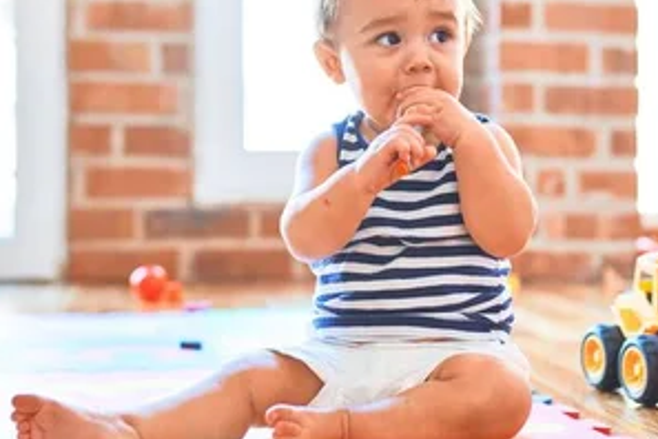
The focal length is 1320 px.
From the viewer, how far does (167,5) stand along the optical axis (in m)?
2.84

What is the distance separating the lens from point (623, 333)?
152 centimetres

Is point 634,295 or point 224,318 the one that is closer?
point 634,295

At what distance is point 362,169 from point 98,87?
5.86 feet

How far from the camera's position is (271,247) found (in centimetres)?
289

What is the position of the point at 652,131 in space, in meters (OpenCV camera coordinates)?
(0.97, -0.26, 3.91)

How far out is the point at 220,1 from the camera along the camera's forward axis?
2.80 meters

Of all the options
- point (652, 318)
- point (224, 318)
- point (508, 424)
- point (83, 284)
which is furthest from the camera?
point (83, 284)

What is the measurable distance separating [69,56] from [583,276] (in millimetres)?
1197

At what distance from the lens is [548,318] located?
2.20 meters

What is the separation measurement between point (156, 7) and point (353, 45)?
1.67 metres

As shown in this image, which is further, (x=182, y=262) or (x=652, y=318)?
(x=182, y=262)

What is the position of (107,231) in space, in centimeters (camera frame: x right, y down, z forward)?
(-47, 3, 286)

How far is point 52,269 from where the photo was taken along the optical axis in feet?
9.38

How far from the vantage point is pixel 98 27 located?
2835 millimetres

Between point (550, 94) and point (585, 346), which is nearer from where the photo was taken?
point (585, 346)

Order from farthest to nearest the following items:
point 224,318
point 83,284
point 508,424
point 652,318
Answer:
point 83,284
point 224,318
point 652,318
point 508,424

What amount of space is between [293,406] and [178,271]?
69.4 inches

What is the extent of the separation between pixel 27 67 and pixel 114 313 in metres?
0.76

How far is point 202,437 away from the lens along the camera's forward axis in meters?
1.15

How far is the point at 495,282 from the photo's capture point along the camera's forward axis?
1243 mm

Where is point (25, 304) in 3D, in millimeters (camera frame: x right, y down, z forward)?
(-548, 154, 2441)

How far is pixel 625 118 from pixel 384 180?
1.82 m
